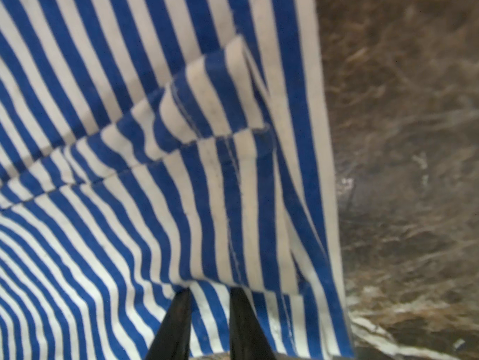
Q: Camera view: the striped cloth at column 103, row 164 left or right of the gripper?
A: left
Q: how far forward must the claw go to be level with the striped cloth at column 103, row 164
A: about 0.6 cm
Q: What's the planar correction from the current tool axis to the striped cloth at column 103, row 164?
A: left by 3.5 cm and up by 5.4 cm
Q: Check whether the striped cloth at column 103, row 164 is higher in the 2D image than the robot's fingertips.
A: yes
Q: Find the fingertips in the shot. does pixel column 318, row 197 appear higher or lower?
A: higher
